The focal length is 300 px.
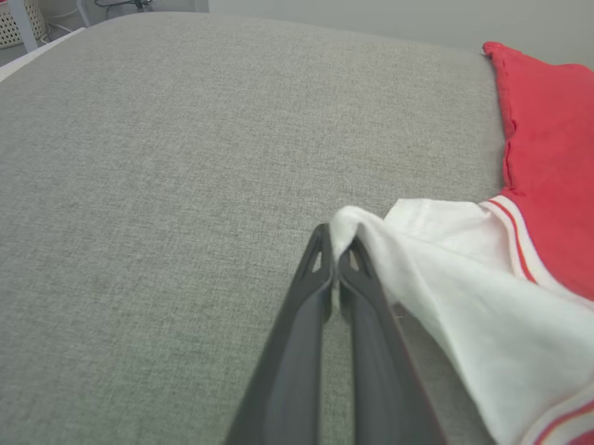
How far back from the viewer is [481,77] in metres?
0.259

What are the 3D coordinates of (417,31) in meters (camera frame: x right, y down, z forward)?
(0.213, -0.340, 0.501)

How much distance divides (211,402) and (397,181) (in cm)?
14.3

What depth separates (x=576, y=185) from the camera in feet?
0.558

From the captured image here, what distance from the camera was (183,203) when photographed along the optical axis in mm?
166

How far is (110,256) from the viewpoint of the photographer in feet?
0.487

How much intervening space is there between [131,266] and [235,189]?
0.206ft

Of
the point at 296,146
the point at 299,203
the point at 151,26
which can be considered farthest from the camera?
the point at 151,26

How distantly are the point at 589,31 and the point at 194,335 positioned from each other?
703mm

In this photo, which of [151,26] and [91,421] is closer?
[91,421]

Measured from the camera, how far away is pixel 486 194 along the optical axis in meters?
0.170

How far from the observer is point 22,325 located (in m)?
0.131

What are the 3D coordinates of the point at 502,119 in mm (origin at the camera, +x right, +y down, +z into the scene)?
(159, -80, 216)

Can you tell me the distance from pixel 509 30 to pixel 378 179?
51.7cm

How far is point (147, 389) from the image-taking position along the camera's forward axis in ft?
0.394

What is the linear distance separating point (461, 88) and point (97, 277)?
11.40 inches

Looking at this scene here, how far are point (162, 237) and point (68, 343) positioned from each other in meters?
0.056

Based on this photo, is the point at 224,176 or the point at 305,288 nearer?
the point at 305,288

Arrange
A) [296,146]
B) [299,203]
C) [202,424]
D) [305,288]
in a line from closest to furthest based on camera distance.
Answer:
1. [305,288]
2. [202,424]
3. [299,203]
4. [296,146]

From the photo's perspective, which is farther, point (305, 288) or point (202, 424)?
point (202, 424)

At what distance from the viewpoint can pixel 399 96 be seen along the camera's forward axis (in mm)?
228

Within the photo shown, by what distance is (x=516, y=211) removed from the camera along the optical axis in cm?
15.1

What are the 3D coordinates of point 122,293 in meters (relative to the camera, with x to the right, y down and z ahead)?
(-0.077, 0.031, 0.139)
